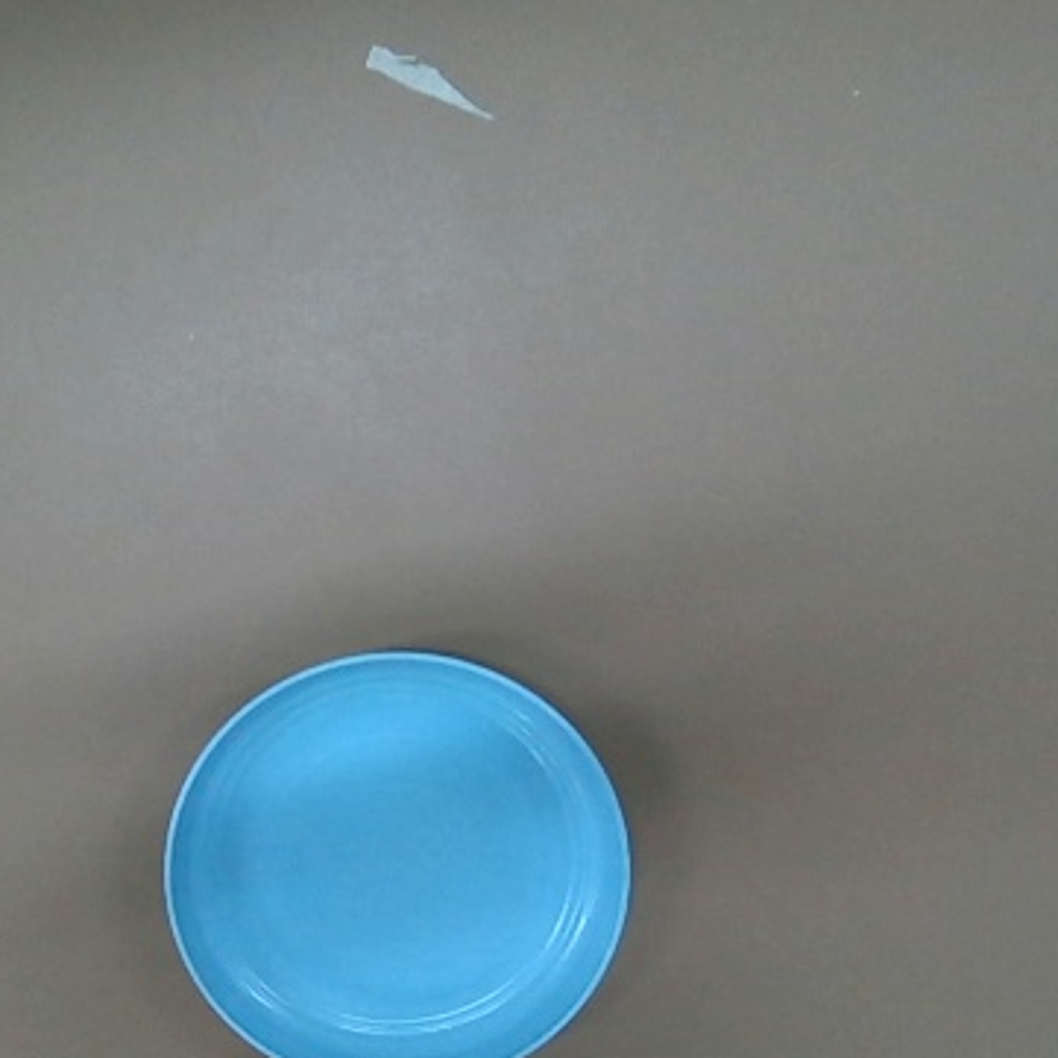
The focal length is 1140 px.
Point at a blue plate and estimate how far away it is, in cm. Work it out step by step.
Location: (400, 845)
Endpoints: (168, 871), (628, 871)
Apparent span = 628 - 168 = 460 px
Actual span: about 19.6 cm
Depth = focal length * actual span / apparent span = 1140 * 19.6 / 460 = 48.6 cm
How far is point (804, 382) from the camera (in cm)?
47.0
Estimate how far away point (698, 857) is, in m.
0.506
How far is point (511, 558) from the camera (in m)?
0.484
